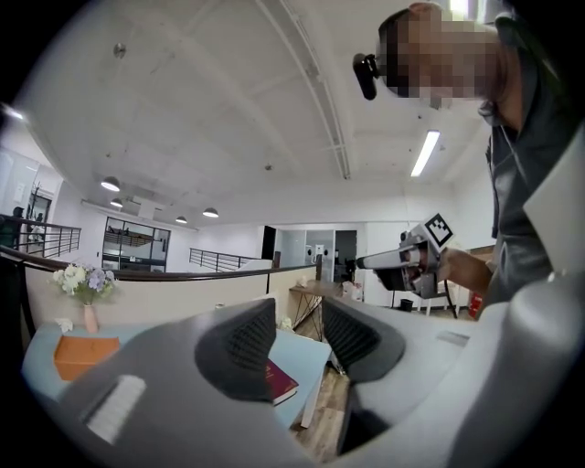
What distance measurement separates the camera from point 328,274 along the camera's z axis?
5145mm

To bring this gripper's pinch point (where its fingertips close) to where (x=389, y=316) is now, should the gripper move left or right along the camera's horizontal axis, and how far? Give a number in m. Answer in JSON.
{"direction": "right", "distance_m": 0.047}

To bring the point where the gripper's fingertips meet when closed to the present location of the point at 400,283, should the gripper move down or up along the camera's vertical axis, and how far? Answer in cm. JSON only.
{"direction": "down", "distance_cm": 5.1}

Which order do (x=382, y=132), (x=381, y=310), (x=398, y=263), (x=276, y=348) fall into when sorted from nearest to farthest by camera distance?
(x=381, y=310)
(x=398, y=263)
(x=276, y=348)
(x=382, y=132)

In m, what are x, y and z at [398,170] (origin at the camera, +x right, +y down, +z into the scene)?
(2.721, -1.559, 2.860)

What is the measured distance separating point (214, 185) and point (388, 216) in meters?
5.552

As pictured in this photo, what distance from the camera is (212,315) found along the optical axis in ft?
0.230

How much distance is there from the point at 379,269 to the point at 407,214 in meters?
3.881

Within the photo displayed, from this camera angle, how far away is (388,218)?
3076 mm

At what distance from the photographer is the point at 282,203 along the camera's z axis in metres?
4.296

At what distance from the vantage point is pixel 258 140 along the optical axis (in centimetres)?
268.6

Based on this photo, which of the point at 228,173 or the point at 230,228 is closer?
the point at 228,173

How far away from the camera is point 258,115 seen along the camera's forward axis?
203.6cm

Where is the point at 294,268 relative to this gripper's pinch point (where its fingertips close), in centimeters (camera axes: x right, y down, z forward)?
(1.1, 54.7, 202.8)

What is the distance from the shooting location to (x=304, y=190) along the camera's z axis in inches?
161.69

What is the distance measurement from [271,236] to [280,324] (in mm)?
4774

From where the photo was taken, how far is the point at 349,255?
5145 millimetres

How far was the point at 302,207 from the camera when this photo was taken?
403.8cm

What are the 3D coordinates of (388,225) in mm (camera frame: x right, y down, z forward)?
(2405, -137, 3092)

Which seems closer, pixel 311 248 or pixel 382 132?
pixel 382 132

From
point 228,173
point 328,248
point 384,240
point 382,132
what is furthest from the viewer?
point 328,248

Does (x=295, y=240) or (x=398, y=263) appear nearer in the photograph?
(x=398, y=263)

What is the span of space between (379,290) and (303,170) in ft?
12.633

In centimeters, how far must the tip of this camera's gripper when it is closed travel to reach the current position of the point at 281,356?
65.1

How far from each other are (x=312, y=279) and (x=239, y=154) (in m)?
3.479

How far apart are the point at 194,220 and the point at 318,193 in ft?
20.017

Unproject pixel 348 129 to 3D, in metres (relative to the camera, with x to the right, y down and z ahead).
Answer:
(0.942, -1.737, 1.938)
